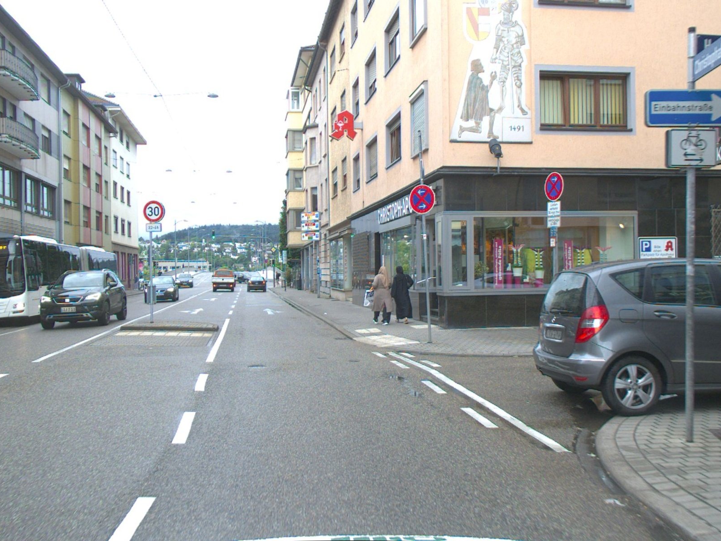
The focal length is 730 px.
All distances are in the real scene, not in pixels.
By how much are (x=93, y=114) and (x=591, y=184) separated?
156 feet

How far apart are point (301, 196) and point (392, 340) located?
46.0 metres

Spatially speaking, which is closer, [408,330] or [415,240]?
[408,330]

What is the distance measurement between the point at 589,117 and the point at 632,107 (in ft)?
3.48

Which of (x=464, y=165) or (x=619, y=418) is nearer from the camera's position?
(x=619, y=418)

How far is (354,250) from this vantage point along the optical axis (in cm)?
3275

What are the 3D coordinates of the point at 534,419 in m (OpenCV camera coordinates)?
(1.80, 1.47, 7.56)

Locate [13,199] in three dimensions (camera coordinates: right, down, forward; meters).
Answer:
(-18.37, -3.59, 38.25)

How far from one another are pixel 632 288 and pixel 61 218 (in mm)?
45762

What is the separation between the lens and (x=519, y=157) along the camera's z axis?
722 inches

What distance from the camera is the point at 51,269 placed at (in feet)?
86.1

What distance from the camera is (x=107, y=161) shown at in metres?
64.3

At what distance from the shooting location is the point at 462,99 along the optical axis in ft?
59.4

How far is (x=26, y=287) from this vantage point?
2322 centimetres

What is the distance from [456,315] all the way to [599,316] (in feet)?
33.9

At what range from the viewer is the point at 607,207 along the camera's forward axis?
61.6ft

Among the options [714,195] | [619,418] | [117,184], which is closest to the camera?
[619,418]

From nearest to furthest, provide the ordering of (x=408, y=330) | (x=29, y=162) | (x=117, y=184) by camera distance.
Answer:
(x=408, y=330) < (x=29, y=162) < (x=117, y=184)

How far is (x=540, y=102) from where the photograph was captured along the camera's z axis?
18394 millimetres

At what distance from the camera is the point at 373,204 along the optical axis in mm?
26927

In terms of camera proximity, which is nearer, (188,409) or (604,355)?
(604,355)

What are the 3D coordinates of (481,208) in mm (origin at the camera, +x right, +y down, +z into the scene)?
(3008, -1462, 18119)

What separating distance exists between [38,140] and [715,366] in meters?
38.5
